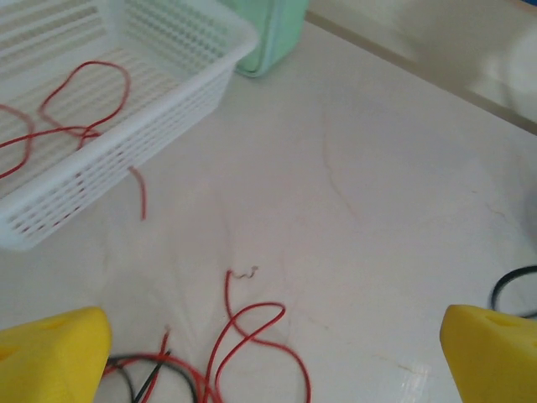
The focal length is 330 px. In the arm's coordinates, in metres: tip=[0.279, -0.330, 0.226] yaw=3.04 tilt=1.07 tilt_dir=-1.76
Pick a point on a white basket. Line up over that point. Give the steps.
White basket: at (179, 48)
Going straight down, the gripper lands at: (235, 393)
Error right in the image ≈ -0.096 m
Error up in the image ≈ 0.375 m
Image right, in the arm's axes = (cos(yaw), sin(yaw)) = (cos(3.04), sin(3.04)) = (-0.995, 0.101)
Image up, in the arm's axes = (-sin(yaw), cos(yaw)) = (-0.101, -0.995)
Move = error right · image right + error up · image up = -0.096 · (-0.995, 0.101) + 0.375 · (-0.101, -0.995) = (0.058, -0.383) m
Goal = tip + move = (0.279, -0.330) + (0.058, -0.383) = (0.337, -0.713) m
Distance to move = √(0.058² + (-0.383)²) = 0.387 m
Already lined up (within 0.02 m)? 0.387 ≥ 0.02, so no
